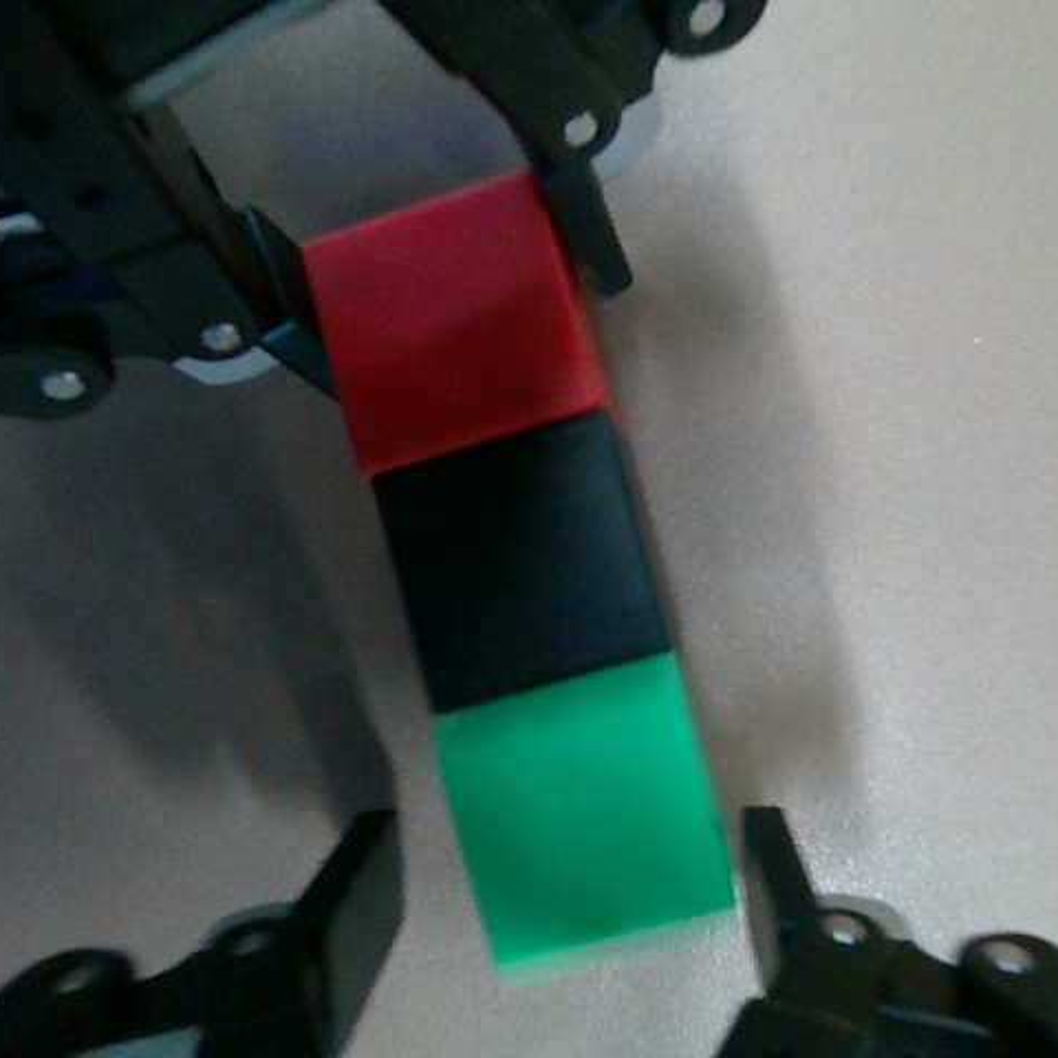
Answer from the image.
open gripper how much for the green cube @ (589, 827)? 3.6 centimeters
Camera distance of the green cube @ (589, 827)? 12.0 centimeters
